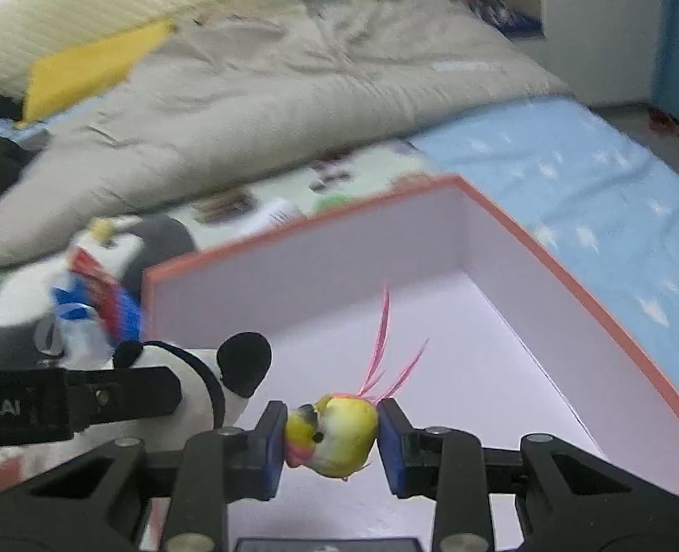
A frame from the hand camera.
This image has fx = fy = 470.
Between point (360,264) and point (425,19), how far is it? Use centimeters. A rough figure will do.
Point (360,264) lies at a distance from point (425,19) of about 98 cm.
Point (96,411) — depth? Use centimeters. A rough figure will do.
In camera coordinates, point (96,411) has a depth of 13 cm.
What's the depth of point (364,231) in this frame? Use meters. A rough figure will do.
Point (364,231) lies at roughly 0.44 m from the camera.
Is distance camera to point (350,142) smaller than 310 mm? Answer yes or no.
no
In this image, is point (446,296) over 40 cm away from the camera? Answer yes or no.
yes
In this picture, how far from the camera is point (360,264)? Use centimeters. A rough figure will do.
The estimated depth of point (360,264) from the camera is 46 cm.
